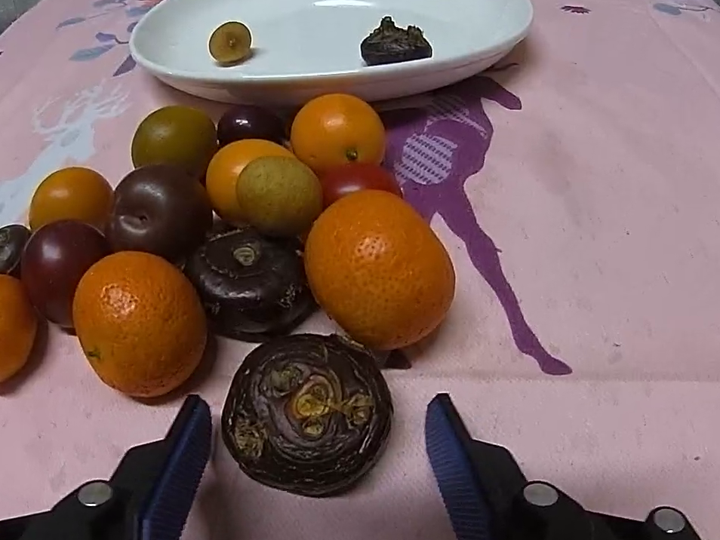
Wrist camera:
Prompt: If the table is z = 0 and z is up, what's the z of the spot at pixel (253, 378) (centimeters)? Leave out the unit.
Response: 2.1

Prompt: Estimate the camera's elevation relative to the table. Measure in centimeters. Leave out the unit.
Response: 12.3

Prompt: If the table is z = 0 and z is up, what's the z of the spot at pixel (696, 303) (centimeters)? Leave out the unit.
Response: 0.0

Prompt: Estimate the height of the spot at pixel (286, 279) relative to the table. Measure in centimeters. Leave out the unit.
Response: 1.6

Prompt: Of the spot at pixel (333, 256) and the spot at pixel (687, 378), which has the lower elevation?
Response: spot at pixel (687, 378)

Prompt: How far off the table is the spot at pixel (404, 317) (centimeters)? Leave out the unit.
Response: 2.4

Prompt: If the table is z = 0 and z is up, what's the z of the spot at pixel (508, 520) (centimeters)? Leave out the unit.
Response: 3.9

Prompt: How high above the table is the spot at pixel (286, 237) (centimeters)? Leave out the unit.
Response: 1.9

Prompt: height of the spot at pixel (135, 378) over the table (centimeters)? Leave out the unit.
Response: 2.0

